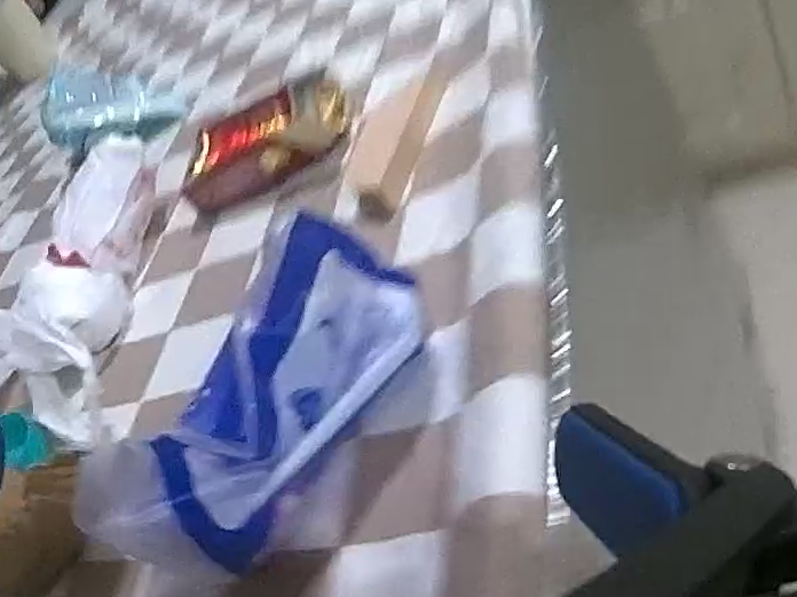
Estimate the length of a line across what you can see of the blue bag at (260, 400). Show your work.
Physical size ~ 12.5 cm
Edge pixels: (135, 561), (376, 254)
Size in pixels = sqrt((376 - 135)**2 + (561 - 254)**2) = 390 px
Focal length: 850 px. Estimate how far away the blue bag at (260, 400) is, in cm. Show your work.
Distance from the camera = focal length * physical size / size in pixels = 850 * 12.5 / 390 = 27.2 cm
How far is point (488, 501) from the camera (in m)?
0.21
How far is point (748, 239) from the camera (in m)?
1.14
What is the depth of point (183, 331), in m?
0.38
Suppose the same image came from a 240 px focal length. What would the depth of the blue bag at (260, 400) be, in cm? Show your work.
Distance from the camera = focal length * physical size / size in pixels = 240 * 12.5 / 390 = 7.7 cm
